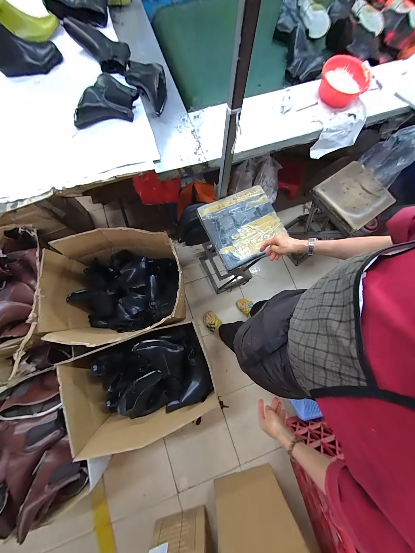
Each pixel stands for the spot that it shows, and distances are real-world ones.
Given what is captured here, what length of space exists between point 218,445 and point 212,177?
1.611 metres

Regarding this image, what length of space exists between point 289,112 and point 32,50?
1056mm

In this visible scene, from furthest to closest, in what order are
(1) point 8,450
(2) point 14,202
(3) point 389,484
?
(1) point 8,450, (2) point 14,202, (3) point 389,484

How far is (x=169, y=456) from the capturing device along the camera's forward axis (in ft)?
3.839

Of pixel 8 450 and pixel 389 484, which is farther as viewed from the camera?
pixel 8 450

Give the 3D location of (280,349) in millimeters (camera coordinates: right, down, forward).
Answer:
(181, 183, 467)

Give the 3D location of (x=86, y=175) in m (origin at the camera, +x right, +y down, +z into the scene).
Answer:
(-0.441, -0.371, 0.687)

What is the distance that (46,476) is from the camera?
73.2 cm

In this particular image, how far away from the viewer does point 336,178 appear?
36.58 inches

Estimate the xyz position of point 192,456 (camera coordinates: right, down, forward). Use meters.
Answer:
(-0.094, 1.127, 1.176)

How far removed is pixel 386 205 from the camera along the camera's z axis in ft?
2.981

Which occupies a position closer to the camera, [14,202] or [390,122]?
[14,202]

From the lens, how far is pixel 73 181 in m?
0.680

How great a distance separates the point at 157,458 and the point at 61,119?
1.934 metres

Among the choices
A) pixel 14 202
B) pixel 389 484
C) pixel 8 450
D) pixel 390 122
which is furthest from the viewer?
pixel 390 122

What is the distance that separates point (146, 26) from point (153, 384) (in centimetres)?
165.1

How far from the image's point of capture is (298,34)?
86.9 cm

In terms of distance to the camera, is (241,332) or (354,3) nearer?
(241,332)

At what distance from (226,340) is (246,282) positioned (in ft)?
1.646

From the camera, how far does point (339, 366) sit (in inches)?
8.37

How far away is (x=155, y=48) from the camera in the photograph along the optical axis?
0.819m

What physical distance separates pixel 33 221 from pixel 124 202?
0.590m

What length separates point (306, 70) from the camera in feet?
2.791
